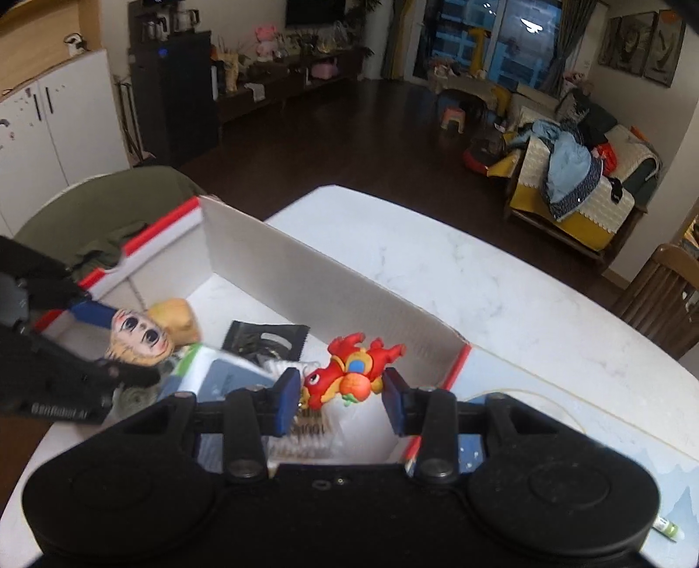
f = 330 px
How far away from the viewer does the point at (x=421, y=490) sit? 0.05 m
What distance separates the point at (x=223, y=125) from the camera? 2.23 m
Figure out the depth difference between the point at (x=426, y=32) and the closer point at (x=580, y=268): 1.64 m
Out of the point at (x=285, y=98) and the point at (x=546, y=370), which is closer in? The point at (x=546, y=370)
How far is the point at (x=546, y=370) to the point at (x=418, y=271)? 0.20 m
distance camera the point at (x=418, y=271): 0.40 m
